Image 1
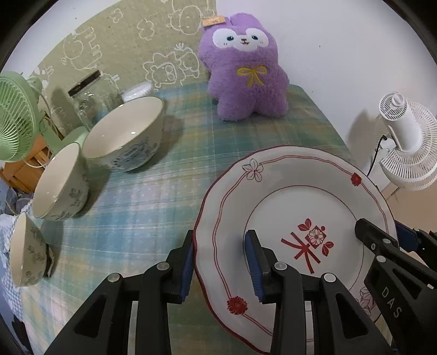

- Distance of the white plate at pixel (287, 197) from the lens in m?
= 0.145
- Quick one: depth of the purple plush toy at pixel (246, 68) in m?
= 0.194
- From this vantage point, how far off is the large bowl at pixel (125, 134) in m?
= 0.216
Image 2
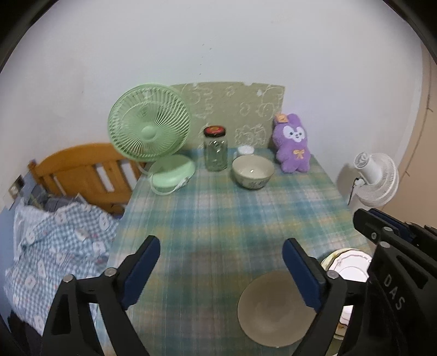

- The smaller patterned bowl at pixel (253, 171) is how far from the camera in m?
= 0.519
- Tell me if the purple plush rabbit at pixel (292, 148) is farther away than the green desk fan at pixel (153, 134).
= yes
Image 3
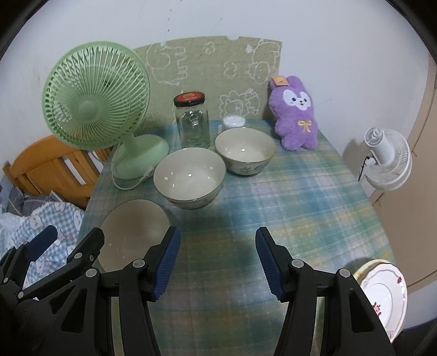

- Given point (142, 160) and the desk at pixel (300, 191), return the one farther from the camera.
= point (142, 160)
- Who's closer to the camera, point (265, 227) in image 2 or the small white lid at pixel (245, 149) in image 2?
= point (265, 227) in image 2
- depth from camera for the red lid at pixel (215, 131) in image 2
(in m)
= 0.496
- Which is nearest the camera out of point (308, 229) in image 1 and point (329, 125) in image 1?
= point (308, 229) in image 1
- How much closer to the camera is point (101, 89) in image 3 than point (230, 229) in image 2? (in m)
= 0.228
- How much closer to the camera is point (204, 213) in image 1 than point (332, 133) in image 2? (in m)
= 0.505
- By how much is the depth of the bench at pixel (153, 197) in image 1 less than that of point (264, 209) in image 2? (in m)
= 0.258
